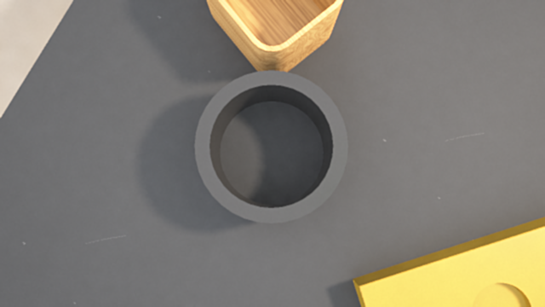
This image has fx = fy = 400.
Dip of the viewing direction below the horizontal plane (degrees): 85°
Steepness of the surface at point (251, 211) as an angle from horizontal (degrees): 0°
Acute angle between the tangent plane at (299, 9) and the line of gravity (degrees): 90°
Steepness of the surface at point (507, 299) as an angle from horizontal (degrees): 0°
